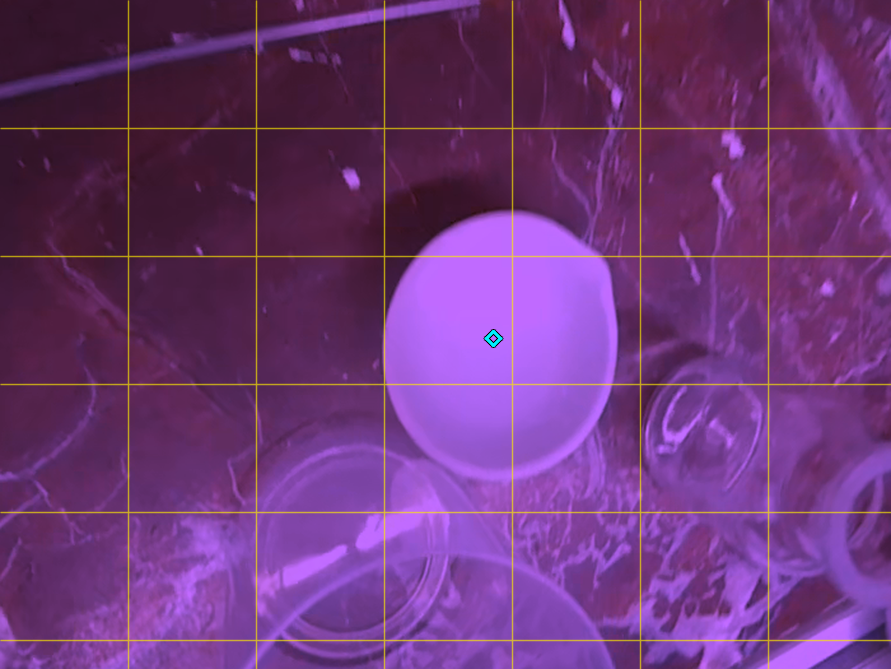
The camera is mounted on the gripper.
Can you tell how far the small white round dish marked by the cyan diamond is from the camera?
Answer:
I'd say 23.5 centimeters.
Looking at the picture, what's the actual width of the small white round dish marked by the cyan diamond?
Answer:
About 6.5 centimeters, judging by the image.
